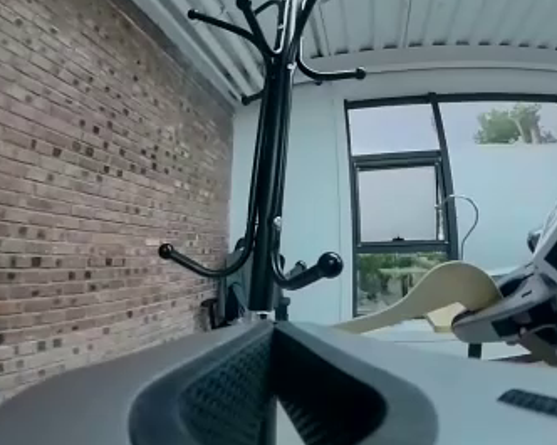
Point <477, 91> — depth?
6.4 ft.
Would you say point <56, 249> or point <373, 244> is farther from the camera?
Point <373, 244>.
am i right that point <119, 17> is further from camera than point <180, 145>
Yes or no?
No.
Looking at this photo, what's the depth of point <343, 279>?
6.8 ft.
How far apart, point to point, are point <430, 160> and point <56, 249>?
9.1 ft.
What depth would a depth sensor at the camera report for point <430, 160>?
7.0 ft.
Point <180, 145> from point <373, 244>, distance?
6.1 ft.
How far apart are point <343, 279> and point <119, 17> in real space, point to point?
7.9 ft.
